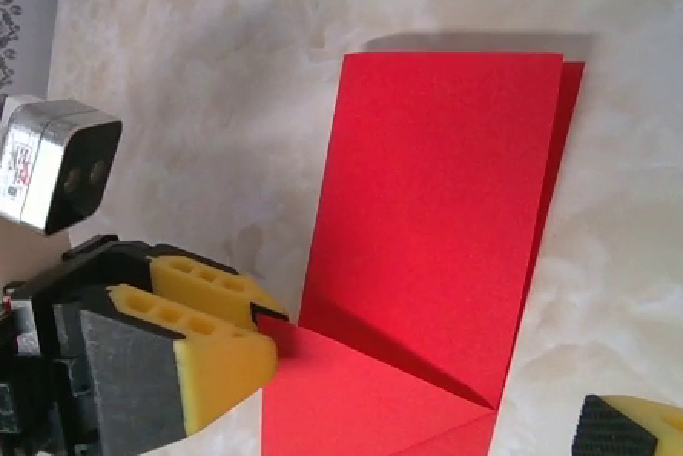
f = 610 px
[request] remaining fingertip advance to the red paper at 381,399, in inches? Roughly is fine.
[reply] ~4 inches
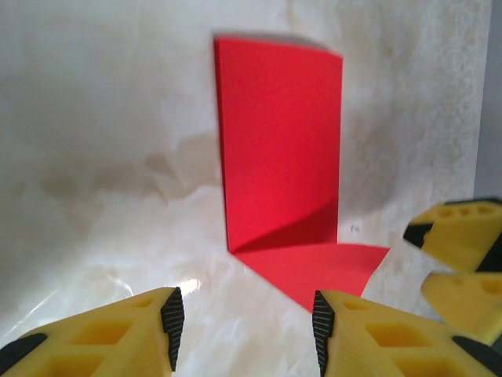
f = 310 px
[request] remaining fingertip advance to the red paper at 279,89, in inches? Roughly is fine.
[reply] ~4 inches
